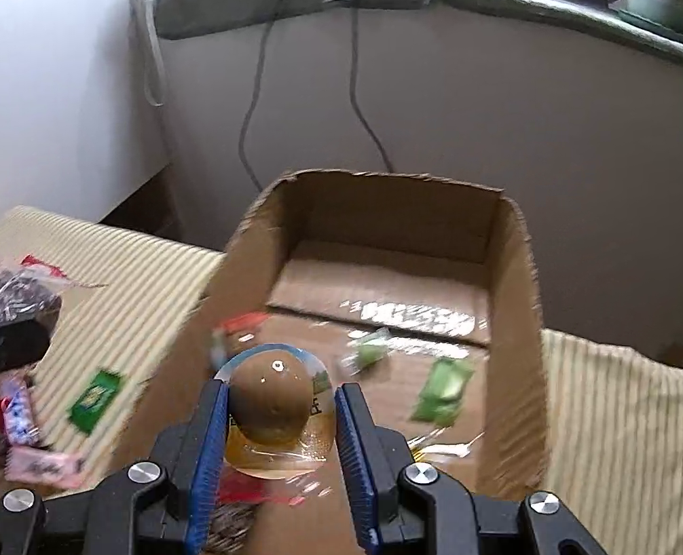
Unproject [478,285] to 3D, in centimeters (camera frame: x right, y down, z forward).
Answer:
(10.0, 0.6, 29.2)

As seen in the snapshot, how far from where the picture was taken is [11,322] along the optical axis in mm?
118

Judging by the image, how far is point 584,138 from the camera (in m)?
0.432

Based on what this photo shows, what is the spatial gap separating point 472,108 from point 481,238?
251mm

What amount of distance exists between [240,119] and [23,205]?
340 millimetres

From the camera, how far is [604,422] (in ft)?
0.701

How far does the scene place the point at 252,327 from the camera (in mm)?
246

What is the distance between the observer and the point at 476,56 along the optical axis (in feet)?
1.393

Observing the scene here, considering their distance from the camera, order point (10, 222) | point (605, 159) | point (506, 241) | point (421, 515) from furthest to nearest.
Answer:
point (605, 159)
point (10, 222)
point (506, 241)
point (421, 515)

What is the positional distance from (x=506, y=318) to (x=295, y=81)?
43.4 centimetres

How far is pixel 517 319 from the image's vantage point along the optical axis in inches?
8.74

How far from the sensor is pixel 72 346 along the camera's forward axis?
0.851ft

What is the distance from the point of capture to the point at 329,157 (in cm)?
58.6

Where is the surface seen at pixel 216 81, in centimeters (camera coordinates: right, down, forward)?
(-17.8, -29.7, 56.0)

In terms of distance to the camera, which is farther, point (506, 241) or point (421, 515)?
point (506, 241)

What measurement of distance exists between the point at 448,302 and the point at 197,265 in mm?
196

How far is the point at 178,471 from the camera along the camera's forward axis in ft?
0.243

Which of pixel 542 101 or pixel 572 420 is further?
pixel 542 101

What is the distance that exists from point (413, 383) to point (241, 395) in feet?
0.490

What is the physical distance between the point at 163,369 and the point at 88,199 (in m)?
0.524

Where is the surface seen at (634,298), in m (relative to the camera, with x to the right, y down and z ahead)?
(0.462, 0.028, 0.536)

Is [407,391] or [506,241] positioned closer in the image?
[407,391]

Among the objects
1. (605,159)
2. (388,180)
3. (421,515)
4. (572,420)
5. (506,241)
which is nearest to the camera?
(421,515)
